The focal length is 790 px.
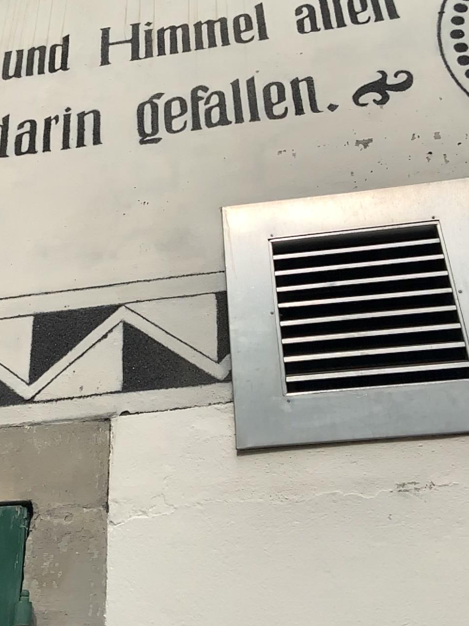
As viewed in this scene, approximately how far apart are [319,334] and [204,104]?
67cm

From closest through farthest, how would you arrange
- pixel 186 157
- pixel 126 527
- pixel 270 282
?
pixel 126 527
pixel 270 282
pixel 186 157

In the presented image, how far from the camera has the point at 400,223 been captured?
172 cm

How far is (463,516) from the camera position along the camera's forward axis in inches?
55.8

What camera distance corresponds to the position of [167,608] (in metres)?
1.43

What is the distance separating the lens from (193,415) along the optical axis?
1.57 m

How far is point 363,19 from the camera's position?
6.50 feet

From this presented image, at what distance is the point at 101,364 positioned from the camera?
1654mm

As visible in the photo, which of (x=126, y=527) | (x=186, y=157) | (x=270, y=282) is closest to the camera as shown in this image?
(x=126, y=527)

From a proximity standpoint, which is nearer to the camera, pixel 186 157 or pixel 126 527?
pixel 126 527

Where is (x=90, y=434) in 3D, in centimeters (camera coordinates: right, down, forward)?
(-29, 24, 159)

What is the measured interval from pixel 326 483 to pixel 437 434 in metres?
0.22

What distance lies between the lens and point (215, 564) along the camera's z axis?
4.73ft

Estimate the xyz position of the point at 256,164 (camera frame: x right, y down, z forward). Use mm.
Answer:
(51, -345, 1822)

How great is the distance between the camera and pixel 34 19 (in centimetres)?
218

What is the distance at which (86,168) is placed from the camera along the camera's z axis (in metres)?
1.89

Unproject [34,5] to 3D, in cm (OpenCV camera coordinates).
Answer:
(-58, -89, 221)

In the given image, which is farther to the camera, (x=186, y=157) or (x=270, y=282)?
(x=186, y=157)

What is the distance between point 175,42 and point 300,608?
4.59ft

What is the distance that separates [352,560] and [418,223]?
0.71 meters

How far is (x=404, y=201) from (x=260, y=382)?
519mm

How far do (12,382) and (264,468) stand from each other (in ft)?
1.86
